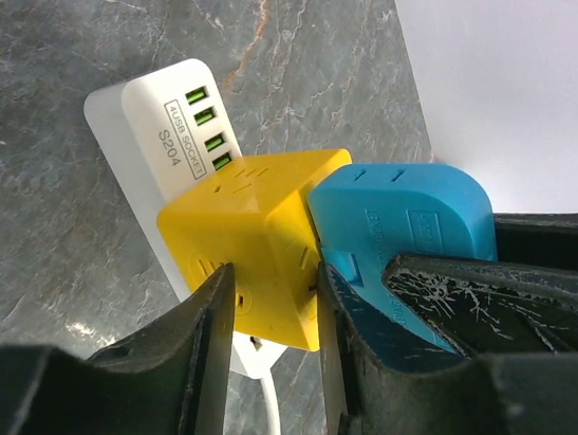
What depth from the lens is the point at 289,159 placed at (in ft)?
0.557

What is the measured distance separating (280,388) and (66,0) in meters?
0.248

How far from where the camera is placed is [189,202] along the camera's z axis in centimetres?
16.1

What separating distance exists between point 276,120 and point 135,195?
0.115 metres

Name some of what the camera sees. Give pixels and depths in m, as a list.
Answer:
- blue plug [402,216]: 0.115 m

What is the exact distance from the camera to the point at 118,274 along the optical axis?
18.6 cm

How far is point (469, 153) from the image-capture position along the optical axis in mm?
516

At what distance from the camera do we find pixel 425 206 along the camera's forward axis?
109 mm

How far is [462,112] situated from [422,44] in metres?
0.093

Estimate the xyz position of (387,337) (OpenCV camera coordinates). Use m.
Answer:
(0.020, 0.024, 0.085)

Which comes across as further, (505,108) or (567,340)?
(505,108)

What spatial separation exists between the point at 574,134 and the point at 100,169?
0.466 metres

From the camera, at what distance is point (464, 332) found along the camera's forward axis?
0.374 ft

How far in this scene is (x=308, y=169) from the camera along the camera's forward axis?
15.1 centimetres

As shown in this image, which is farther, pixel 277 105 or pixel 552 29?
pixel 552 29

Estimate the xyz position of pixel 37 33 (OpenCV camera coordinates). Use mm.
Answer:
(-96, -70, 156)

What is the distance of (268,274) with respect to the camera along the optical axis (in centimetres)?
13.8

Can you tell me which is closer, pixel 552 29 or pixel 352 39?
pixel 352 39
